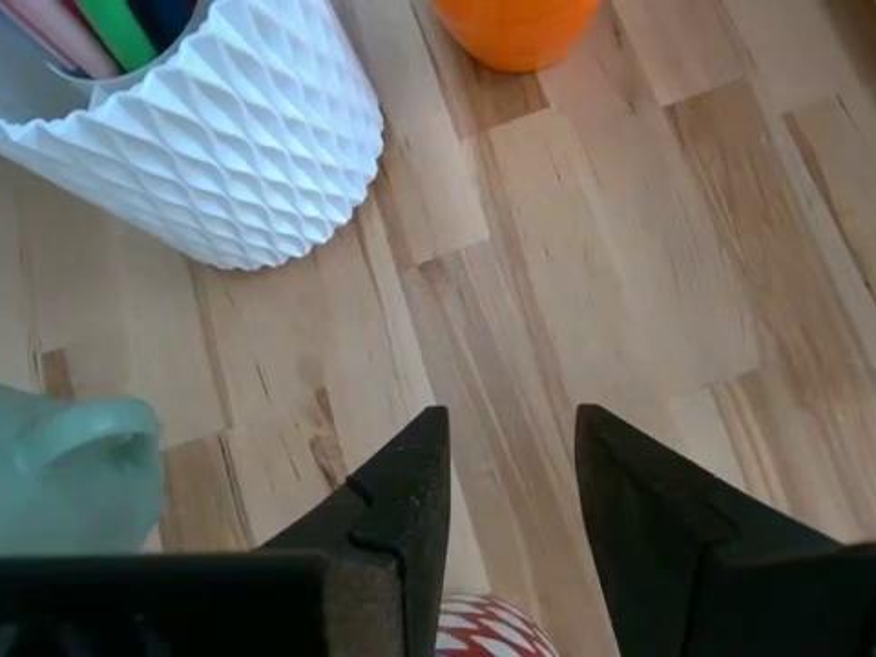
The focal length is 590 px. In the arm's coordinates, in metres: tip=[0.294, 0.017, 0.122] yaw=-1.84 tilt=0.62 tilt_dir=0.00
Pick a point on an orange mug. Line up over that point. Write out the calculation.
Orange mug: at (517, 33)
Going straight down, the gripper lands at: (550, 454)
Offset right in the picture ~ -0.006 m
Offset up in the picture ~ 0.163 m
Picture right, in the arm's axes = (cos(yaw), sin(yaw)) = (cos(-1.84), sin(-1.84)) = (-0.266, -0.964)
Picture up, in the arm's axes = (-sin(yaw), cos(yaw)) = (0.964, -0.266)
Move = offset right * picture right + offset up * picture up = -0.006 * (-0.266, -0.964) + 0.163 * (0.964, -0.266) = (0.159, -0.038) m
Target = tip + move = (0.294, 0.017) + (0.159, -0.038) = (0.453, -0.021) m
Length of the move = sqrt(0.159**2 + (-0.038)**2) = 0.163 m
Lined up already (within 0.02 m)? 0.163 >= 0.02, so no
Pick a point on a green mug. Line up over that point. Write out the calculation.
Green mug: at (15, 473)
Going straight down, the gripper lands at: (550, 454)
Offset right in the picture ~ -0.156 m
Offset up in the picture ~ -0.009 m
Picture right, in the arm's axes = (cos(yaw), sin(yaw)) = (cos(-1.84), sin(-1.84)) = (-0.266, -0.964)
Picture up, in the arm's axes = (-sin(yaw), cos(yaw)) = (0.964, -0.266)
Move = offset right * picture right + offset up * picture up = -0.156 * (-0.266, -0.964) + (-0.009) * (0.964, -0.266) = (0.033, 0.153) m
Target = tip + move = (0.294, 0.017) + (0.033, 0.153) = (0.327, 0.170) m
Length of the move = sqrt(0.033**2 + 0.153**2) = 0.157 m
Lined up already (within 0.02 m)? 0.157 >= 0.02, so no
